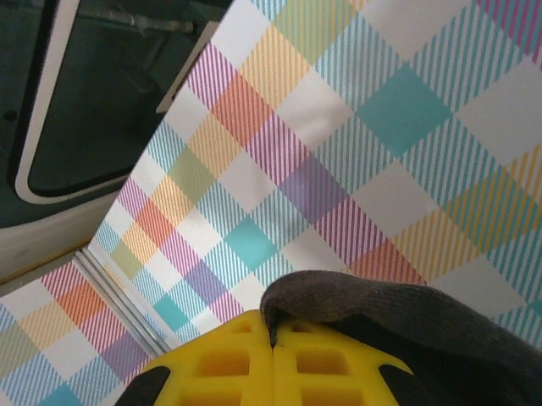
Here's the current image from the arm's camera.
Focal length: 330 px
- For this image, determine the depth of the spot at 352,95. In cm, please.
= 45.7
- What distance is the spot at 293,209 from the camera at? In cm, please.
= 56.3
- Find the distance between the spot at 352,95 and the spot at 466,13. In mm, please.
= 151
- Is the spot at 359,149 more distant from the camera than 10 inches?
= Yep
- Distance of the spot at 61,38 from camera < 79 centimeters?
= Nope
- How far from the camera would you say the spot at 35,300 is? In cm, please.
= 79.8
